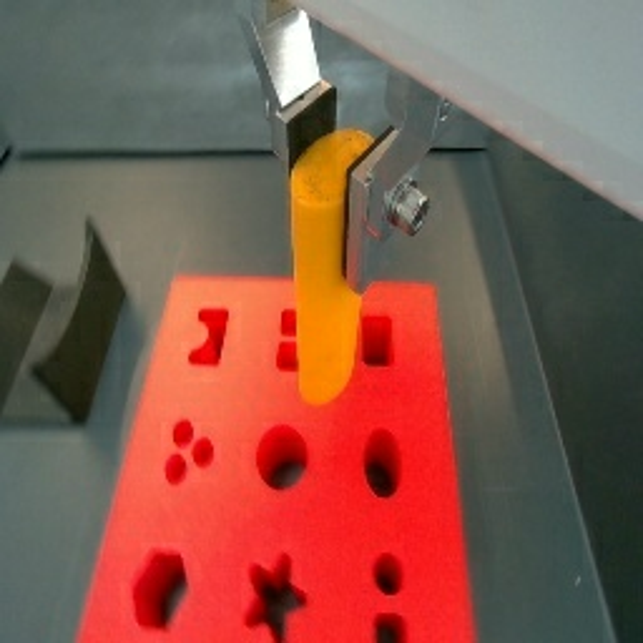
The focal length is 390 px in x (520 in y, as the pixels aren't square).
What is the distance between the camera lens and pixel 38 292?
39.9cm

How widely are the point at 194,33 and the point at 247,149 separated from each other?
12.1 cm

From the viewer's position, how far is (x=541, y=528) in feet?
0.95

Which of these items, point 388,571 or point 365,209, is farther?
point 388,571

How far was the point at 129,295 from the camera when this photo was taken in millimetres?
411

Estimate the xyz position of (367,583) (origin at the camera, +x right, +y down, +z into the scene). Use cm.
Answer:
(3.2, 11.8, 23.3)

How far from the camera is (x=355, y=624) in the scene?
0.736 feet

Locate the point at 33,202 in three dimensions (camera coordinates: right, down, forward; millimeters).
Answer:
(-353, -112, 488)

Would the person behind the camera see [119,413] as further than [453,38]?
Yes

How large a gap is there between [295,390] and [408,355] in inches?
3.53

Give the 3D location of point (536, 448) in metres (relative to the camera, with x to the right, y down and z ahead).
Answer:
(0.180, 0.078, 0.316)

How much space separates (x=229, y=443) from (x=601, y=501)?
268 mm

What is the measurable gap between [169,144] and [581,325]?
0.48 meters

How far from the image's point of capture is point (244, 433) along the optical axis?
11.04 inches

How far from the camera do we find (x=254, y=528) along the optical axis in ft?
0.82

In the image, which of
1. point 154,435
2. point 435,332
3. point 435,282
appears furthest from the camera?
point 435,282

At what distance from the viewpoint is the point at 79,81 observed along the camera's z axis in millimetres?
488

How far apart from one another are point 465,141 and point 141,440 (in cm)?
43.9

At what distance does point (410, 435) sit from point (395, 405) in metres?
0.02

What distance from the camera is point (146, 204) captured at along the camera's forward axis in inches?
18.65

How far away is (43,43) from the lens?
465 millimetres

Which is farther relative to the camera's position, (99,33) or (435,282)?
(99,33)

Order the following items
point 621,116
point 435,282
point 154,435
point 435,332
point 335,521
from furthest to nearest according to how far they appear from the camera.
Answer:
point 435,282
point 435,332
point 154,435
point 335,521
point 621,116
